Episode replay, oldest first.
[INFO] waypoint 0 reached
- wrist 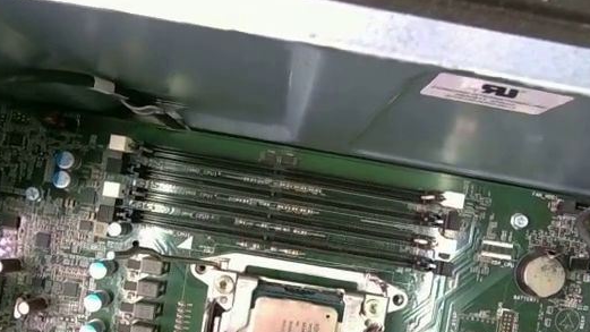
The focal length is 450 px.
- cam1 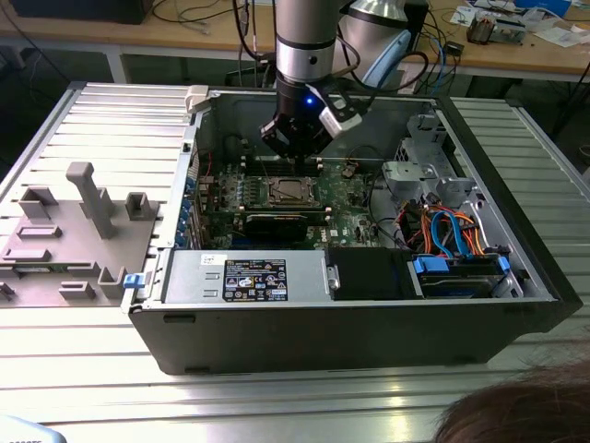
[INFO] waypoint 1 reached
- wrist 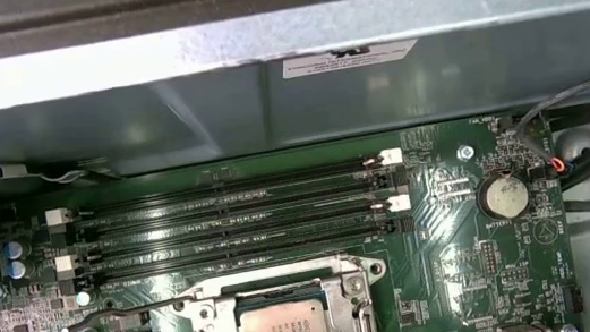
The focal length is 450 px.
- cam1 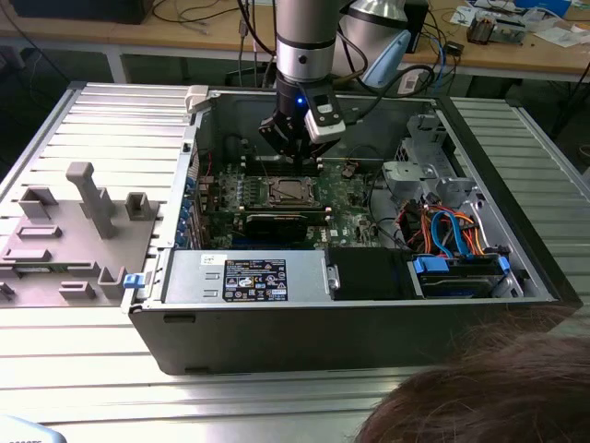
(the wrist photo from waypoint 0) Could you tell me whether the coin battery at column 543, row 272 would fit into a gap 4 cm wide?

Yes.

